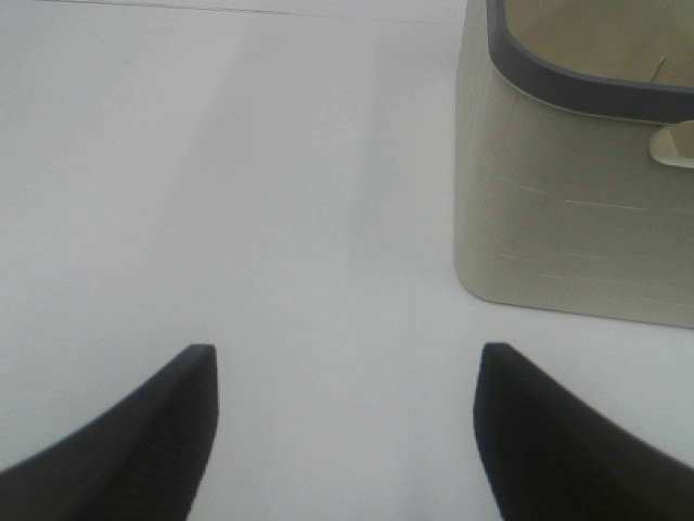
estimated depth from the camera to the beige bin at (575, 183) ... 317 millimetres
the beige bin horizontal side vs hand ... right
